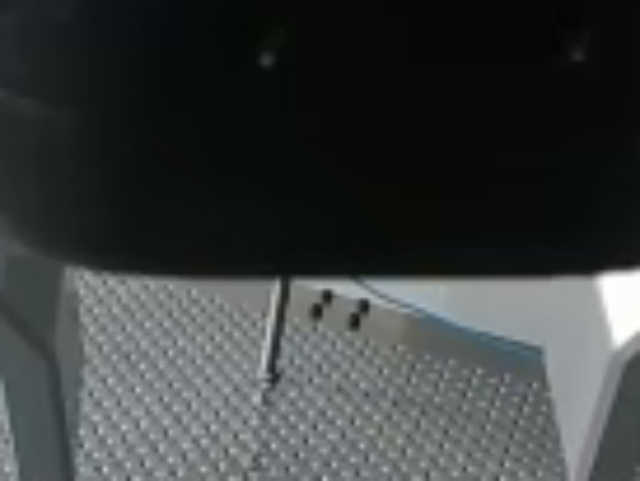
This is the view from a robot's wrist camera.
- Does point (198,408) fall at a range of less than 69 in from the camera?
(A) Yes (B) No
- A
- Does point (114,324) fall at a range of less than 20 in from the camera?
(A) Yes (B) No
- B
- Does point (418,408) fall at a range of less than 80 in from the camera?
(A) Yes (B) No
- A
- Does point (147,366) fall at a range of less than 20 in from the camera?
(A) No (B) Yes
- A
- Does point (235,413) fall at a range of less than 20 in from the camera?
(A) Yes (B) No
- B
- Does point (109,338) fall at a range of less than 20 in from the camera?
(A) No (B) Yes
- A
